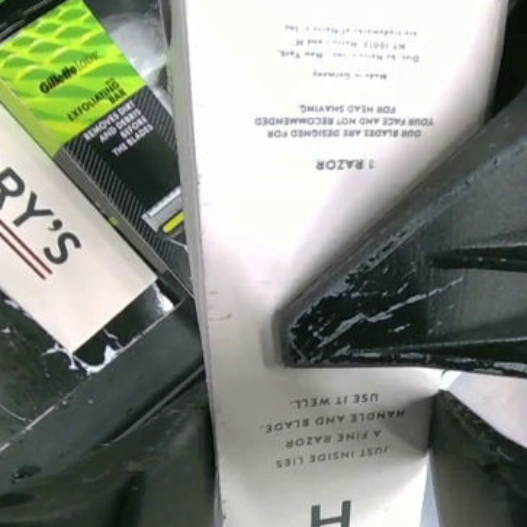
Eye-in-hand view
How should I move, left or right, to get my gripper in line with the black-and-green box at (63, 73)? -> left
I want to know the distance between the gripper fingertips and the slim white cardboard box at (324, 92). Report lengths in mm. A rough figure will do. -> approximately 79 millimetres
How far must you still advance to be level with the black-and-green box at (63, 73) (mm)? A rough figure will do. -> approximately 154 millimetres
